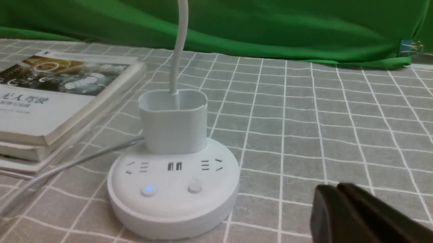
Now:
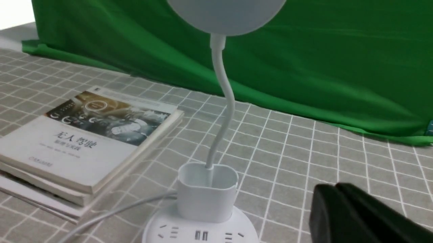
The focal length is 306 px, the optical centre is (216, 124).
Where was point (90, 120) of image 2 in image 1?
[40, 80]
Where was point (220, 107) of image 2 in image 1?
[186, 59]
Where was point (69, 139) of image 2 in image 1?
[17, 99]
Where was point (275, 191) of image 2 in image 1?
[252, 124]
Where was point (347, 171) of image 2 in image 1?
[324, 98]
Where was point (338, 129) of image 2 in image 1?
[310, 64]
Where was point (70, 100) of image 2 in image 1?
[16, 65]
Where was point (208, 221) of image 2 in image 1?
[181, 152]
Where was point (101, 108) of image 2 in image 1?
[52, 68]
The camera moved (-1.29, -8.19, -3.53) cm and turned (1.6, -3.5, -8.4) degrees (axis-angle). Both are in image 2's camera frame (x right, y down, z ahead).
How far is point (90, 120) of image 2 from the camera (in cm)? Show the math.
Same point in image 1: (40, 80)
Lens distortion: small
Corrected for the turn = (40, 80) rotated by (-1.6, 3.5, 8.4) degrees = (72, 67)
Shift in y = 67 − 120 = -53 px
Pixels from centre = 67 − 124 = -57 px
Depth = (focal length × move down − pixels from centre × move ahead) / shift = (306 × (-8.19) − (-57) × (-3.53)) / (-53) = (-2506.14 − 201.21) / (-53) = -2707.35 / (-53) = 51.1 cm
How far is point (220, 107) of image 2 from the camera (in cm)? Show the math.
Same point in image 1: (186, 59)
Lens distortion: small
Corrected for the turn = (186, 59) rotated by (-1.6, 3.5, 8.4) degrees = (214, 66)
Shift in y = 66 − 107 = -41 px
Pixels from centre = 66 − 124 = -58 px
Depth = (focal length × move down − pixels from centre × move ahead) / shift = (306 × (-8.19) − (-58) × (-3.53)) / (-41) = (-2506.14 − 204.74) / (-41) = -2710.88 / (-41) = 66.1 cm
